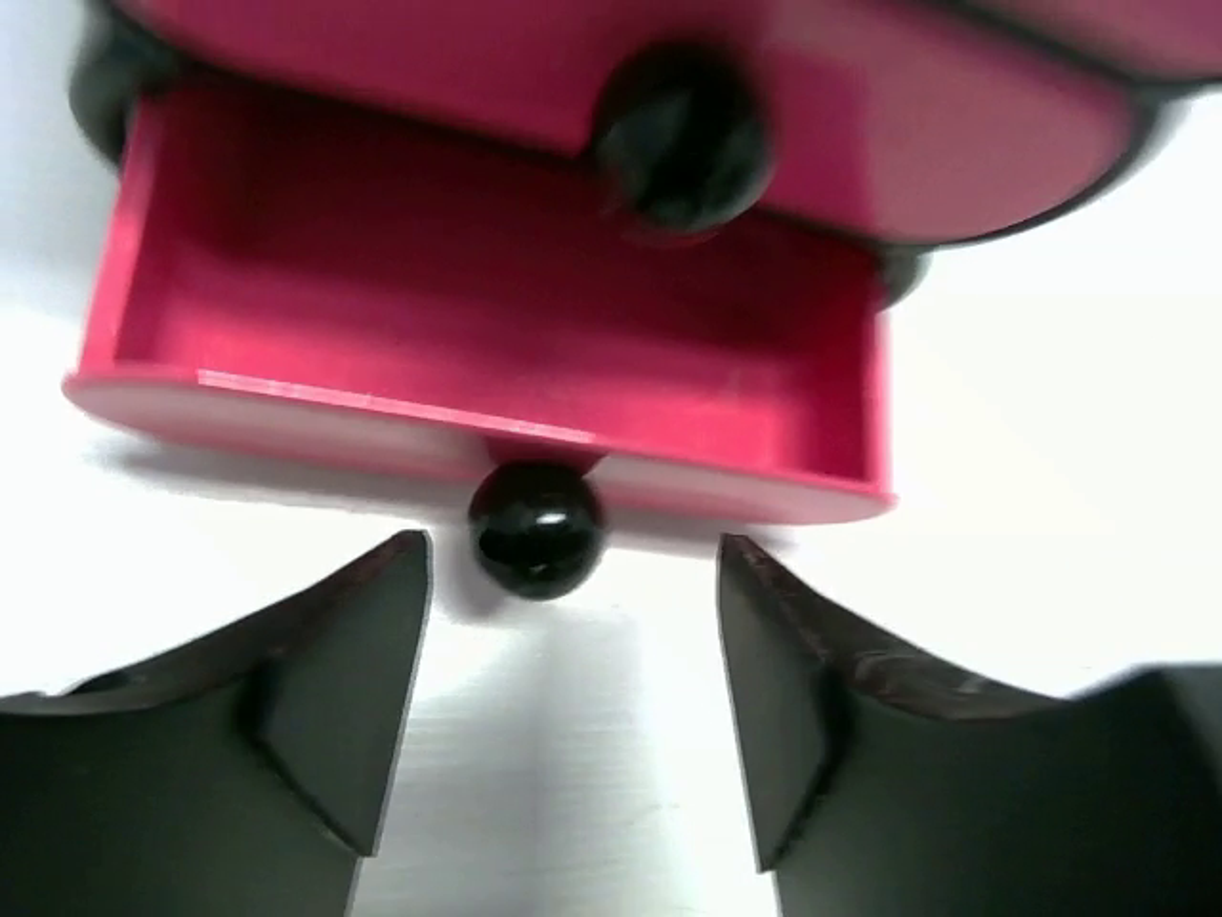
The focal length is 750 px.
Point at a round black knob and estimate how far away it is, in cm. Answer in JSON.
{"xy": [537, 514], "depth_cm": 15.3}
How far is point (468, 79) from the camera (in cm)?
12.4
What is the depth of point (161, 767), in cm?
6.0
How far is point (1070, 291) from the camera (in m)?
0.306
